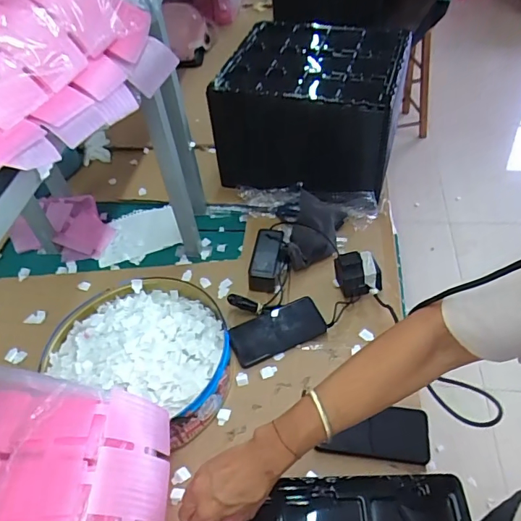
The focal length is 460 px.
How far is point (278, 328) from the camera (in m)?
0.814
